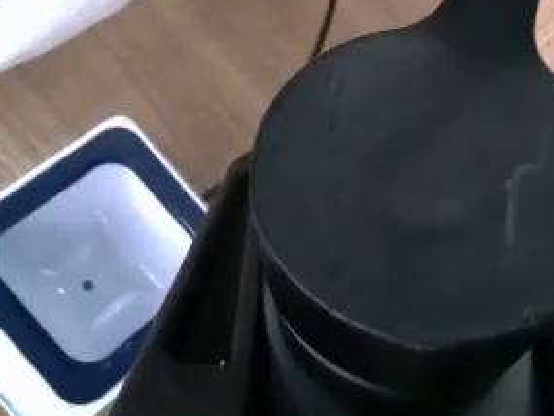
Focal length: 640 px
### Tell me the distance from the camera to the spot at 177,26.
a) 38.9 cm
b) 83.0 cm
a

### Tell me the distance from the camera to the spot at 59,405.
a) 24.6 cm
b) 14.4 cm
a

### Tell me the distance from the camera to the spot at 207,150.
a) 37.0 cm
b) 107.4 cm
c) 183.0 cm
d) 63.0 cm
a

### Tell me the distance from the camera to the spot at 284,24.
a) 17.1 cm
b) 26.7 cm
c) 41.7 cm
c

